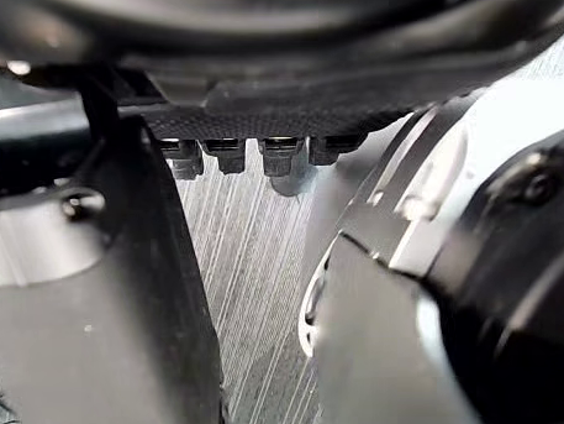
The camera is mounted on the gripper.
Which is at less depth: pixel (140, 298) or pixel (405, 140)? Tell me briefly.
It looks like pixel (140, 298) is nearer.

What's the distance to pixel (494, 255) from the camera position, in inches? Tell me briefly.
Depth: 4.1 inches.

which is deeper pixel (298, 415) or pixel (462, 156)
Tell me briefly.
Pixel (298, 415) is more distant.

what depth is pixel (95, 25) at
Measure in inches. Tell me briefly.
The depth is 1.6 inches.

Please report the distance between the lens and pixel (258, 25). Measure in inches. Tell me briefly.
Around 1.7 inches.

